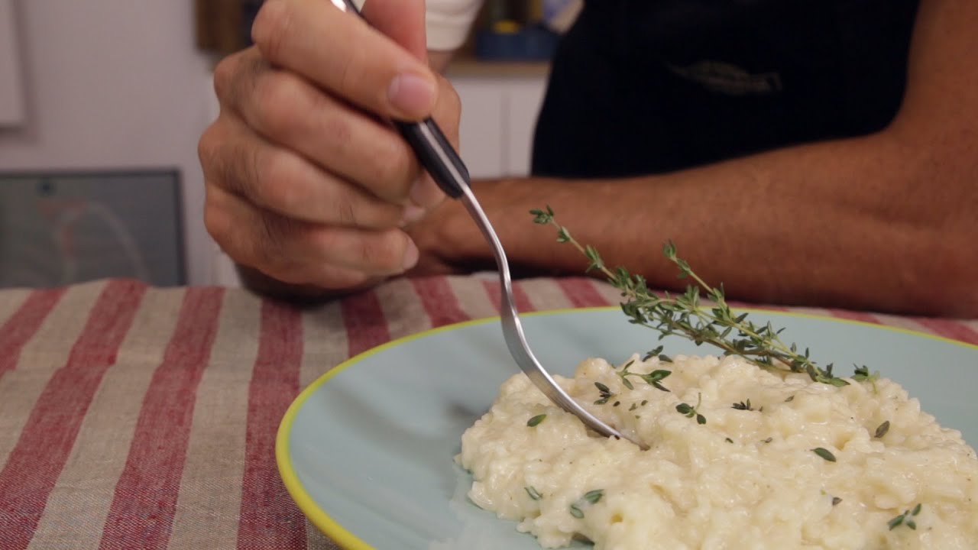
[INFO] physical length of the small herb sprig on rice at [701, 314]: 3.9 inches
